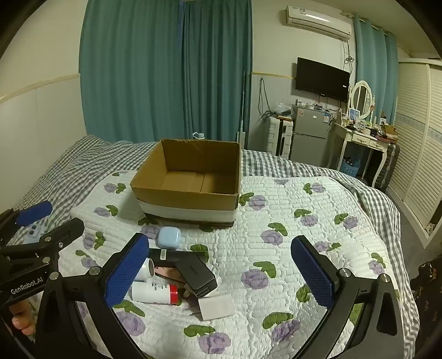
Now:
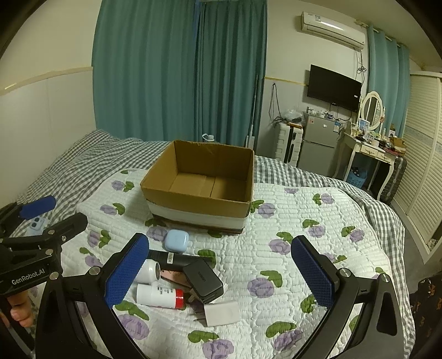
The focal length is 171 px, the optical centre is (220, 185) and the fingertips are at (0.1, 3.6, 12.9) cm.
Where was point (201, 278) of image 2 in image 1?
[193, 272]
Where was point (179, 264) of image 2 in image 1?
[172, 260]
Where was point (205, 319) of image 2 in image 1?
[201, 313]
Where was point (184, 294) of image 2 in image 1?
[178, 289]
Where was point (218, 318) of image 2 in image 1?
[213, 311]
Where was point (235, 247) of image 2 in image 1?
[227, 240]
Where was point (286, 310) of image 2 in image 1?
[282, 300]
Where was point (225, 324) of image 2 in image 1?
[220, 317]
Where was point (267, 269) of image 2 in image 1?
[260, 261]
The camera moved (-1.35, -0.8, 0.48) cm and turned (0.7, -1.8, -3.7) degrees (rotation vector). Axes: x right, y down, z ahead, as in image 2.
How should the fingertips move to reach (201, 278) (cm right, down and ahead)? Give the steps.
In image 1: (193, 272)
Lens distortion: too large to triangulate
Depth ≈ 23.3 cm
Right of the camera ≈ -3.0 cm
Down from the camera ≈ 14.1 cm
Offset = (right, down, depth) - fingertips = (-3.0, 14.1, 23.3) - (0.1, 3.6, 12.9) = (-3.1, 10.5, 10.4) cm
If I closed now, would that point be between the fingertips? no
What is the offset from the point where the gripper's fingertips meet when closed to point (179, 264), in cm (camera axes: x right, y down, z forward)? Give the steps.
In image 1: (172, 260)
Lens distortion: too large to triangulate
Depth ≈ 28.0 cm
Right of the camera ≈ -7.4 cm
Down from the camera ≈ 14.2 cm
Offset = (right, down, depth) - fingertips = (-7.4, 14.2, 28.0) - (0.1, 3.6, 12.9) = (-7.5, 10.6, 15.1) cm
If I closed now, would that point be between the fingertips? no
